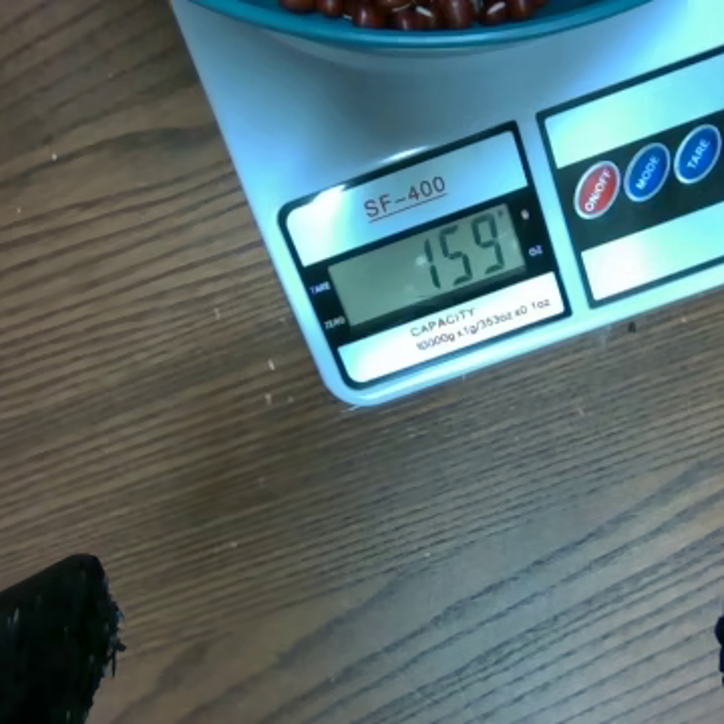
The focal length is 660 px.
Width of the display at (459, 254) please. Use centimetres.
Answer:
2 centimeters
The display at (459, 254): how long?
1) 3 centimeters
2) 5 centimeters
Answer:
2
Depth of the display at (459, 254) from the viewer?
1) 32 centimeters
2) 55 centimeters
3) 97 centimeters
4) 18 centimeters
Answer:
4
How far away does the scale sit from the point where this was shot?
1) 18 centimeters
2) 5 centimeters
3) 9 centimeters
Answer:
1
